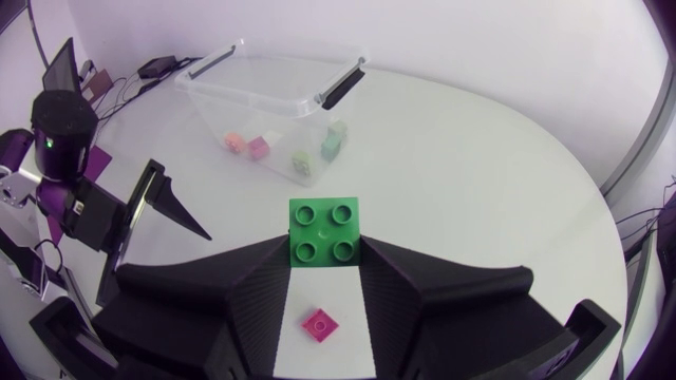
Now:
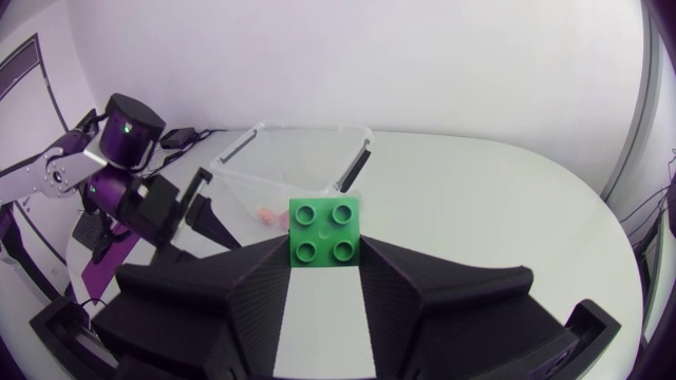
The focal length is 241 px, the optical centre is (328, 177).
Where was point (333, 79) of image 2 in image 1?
[329, 7]
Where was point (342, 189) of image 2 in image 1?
[325, 104]
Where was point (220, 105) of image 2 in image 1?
[203, 31]
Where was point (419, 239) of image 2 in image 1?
[410, 185]
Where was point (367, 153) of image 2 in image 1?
[359, 73]
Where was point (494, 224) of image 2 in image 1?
[494, 184]
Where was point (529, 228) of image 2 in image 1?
[530, 198]
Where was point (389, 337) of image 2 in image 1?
on the gripper
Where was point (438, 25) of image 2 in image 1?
out of view
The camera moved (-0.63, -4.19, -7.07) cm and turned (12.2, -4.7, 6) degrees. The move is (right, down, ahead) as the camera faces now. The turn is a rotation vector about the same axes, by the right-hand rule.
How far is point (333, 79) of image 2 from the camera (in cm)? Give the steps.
In image 1: (329, 7)
Lens distortion: too large to triangulate
Estimated depth ≈ 70.4 cm
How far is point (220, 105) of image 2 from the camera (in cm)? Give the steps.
In image 1: (203, 31)
Lens distortion: too large to triangulate
Estimated depth ≈ 94.6 cm
